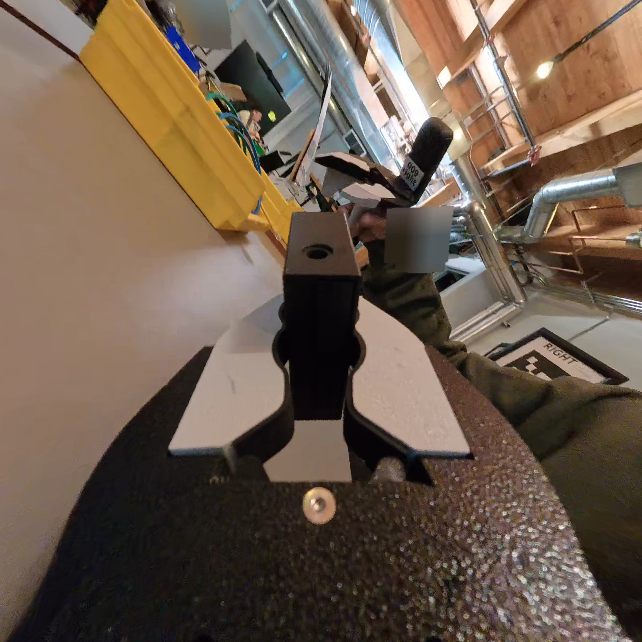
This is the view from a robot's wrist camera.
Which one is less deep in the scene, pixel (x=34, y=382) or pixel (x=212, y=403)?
pixel (x=212, y=403)

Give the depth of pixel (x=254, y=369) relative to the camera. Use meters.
0.083

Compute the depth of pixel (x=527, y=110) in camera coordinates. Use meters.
3.014

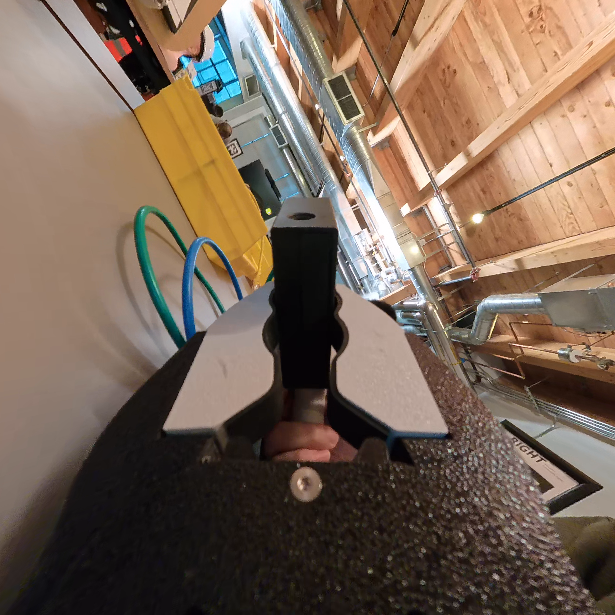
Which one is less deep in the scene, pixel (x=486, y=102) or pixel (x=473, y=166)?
pixel (x=486, y=102)

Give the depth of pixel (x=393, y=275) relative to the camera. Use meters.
4.736

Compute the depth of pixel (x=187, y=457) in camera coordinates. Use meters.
0.057

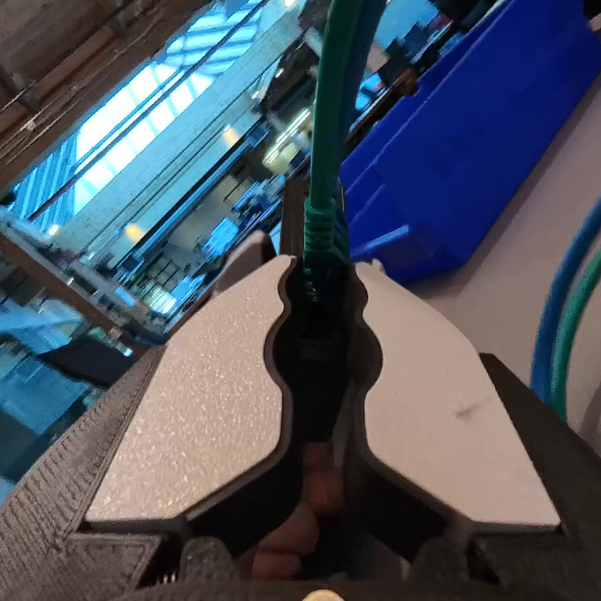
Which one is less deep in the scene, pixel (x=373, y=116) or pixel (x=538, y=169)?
pixel (x=538, y=169)

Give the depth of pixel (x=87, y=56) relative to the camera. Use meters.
5.081

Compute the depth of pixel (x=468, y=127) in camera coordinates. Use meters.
0.332

